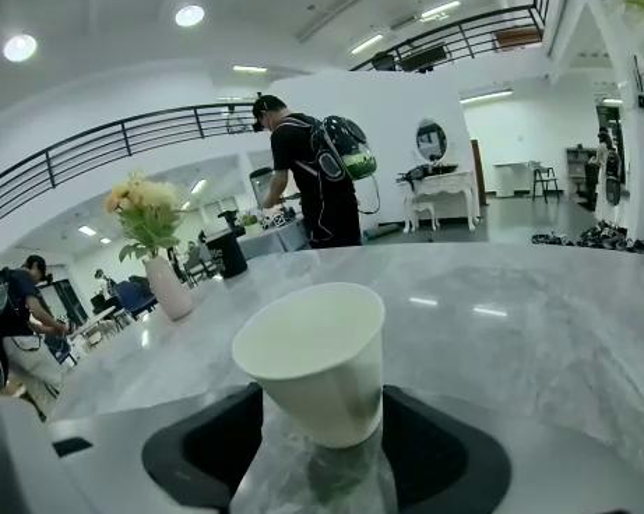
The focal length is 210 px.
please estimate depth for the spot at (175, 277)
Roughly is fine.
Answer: About 36 cm
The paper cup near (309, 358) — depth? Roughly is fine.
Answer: About 7 cm
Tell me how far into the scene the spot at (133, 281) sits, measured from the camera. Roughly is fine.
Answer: About 217 cm
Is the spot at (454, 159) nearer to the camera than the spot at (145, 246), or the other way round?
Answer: The spot at (145, 246)
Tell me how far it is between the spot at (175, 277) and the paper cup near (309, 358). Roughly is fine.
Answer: About 40 cm
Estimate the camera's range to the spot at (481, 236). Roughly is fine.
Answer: About 193 cm
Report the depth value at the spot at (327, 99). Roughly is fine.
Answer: About 299 cm
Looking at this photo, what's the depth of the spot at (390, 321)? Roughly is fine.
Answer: About 18 cm
